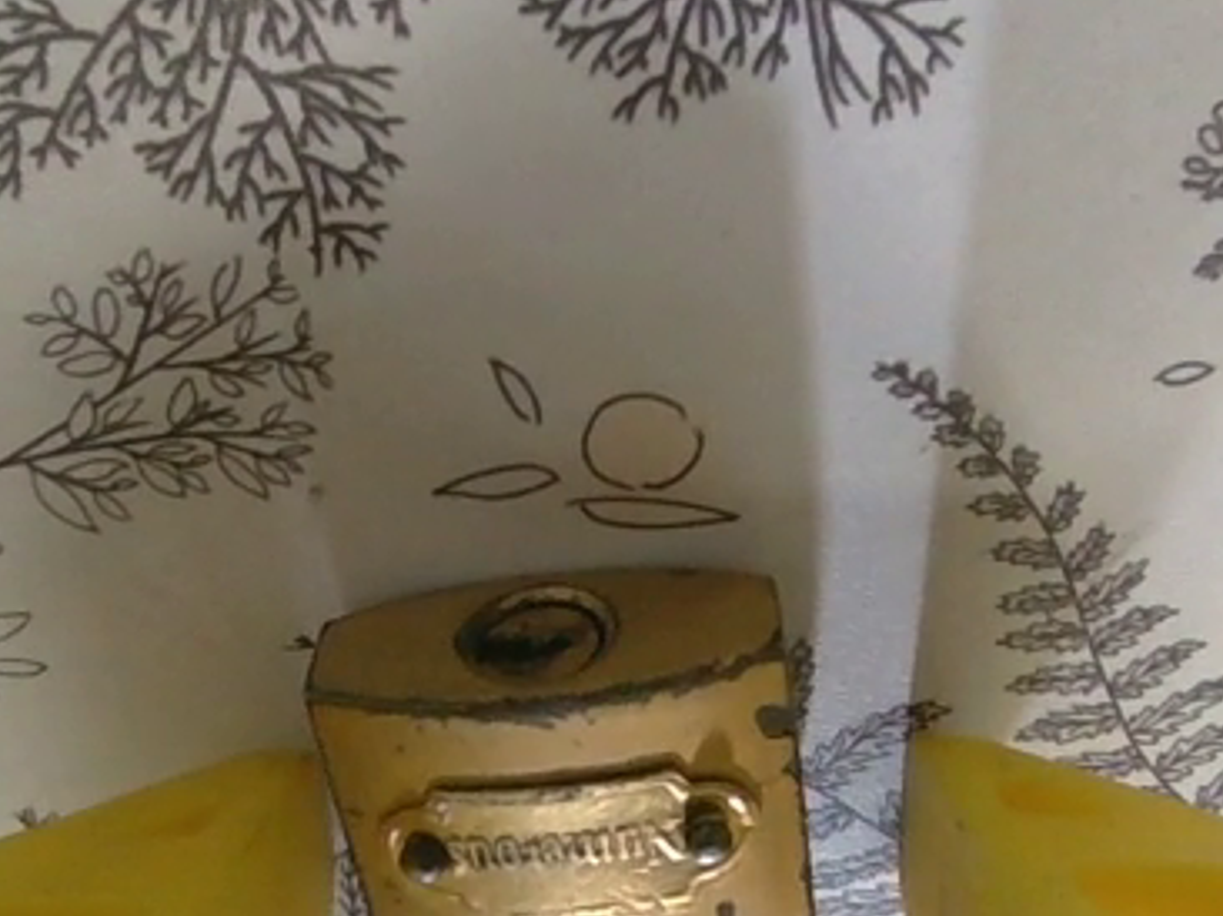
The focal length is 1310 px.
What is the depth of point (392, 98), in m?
0.074
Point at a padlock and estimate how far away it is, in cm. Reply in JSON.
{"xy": [556, 753], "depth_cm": 7.7}
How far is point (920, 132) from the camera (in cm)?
7.4
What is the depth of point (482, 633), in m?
0.083
